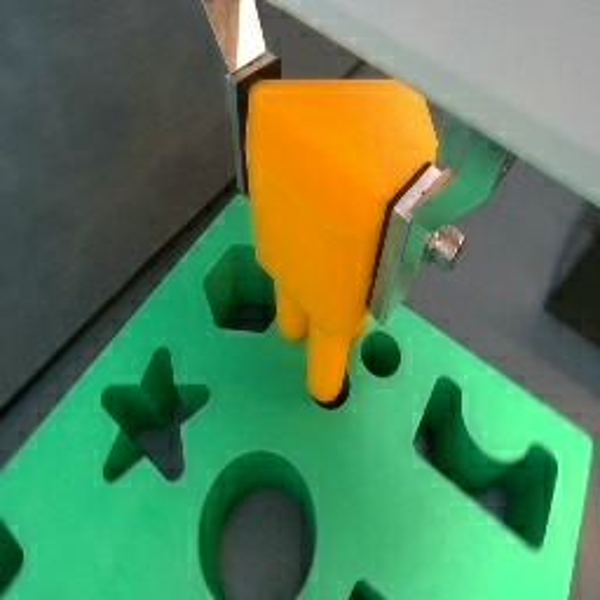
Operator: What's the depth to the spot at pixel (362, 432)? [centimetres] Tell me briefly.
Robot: Measured from the camera, the spot at pixel (362, 432) is 18 centimetres away.
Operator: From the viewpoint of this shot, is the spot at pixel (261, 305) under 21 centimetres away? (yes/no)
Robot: No.
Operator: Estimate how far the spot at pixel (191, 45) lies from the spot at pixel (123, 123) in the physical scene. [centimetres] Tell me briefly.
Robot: The distance from the spot at pixel (123, 123) to the spot at pixel (191, 45) is 8 centimetres.
